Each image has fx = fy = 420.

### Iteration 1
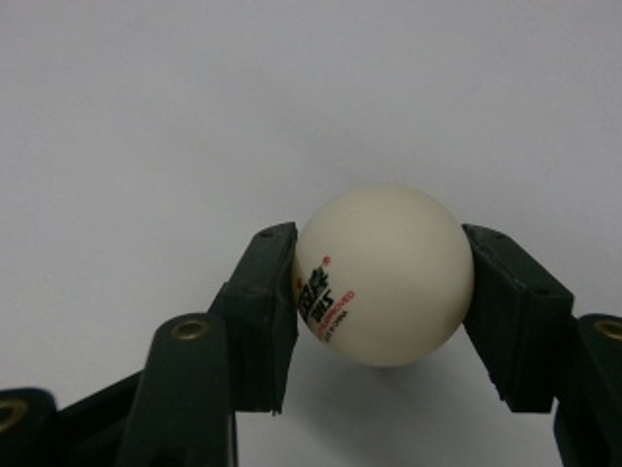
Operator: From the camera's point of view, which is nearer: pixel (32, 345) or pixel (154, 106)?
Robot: Pixel (32, 345).
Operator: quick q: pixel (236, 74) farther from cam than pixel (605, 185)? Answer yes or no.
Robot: Yes.
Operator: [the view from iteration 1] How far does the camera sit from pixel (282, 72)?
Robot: 171 millimetres.

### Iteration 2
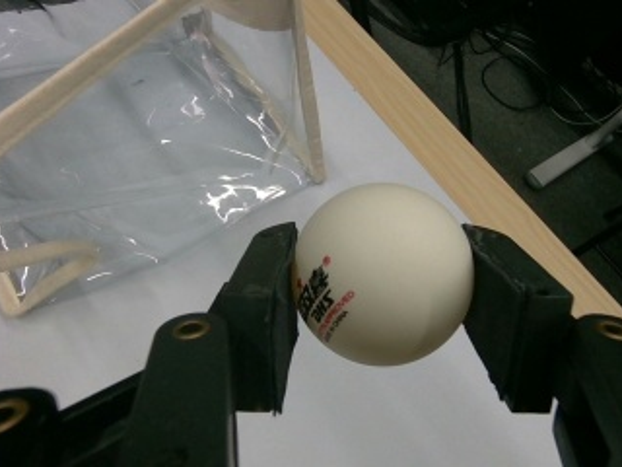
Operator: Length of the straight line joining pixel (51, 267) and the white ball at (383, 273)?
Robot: 292 millimetres.
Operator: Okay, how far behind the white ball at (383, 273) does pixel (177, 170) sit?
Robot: 277 millimetres.

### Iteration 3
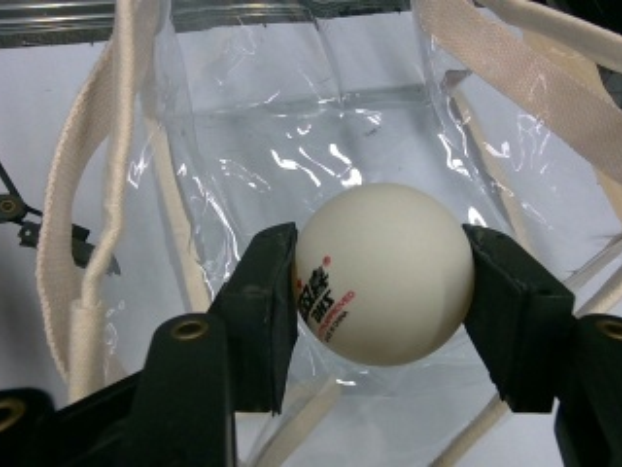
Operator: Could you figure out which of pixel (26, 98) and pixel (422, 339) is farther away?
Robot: Pixel (26, 98).
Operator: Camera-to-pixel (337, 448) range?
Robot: 249 millimetres.
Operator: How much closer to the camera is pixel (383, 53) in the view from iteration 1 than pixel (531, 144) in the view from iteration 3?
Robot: 175 millimetres.
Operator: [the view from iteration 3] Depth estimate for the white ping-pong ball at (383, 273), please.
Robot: 79 millimetres.
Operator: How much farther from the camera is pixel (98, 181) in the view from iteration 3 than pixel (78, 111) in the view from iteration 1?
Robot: 116 millimetres.
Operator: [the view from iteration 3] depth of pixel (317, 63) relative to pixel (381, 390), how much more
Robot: 74 millimetres.
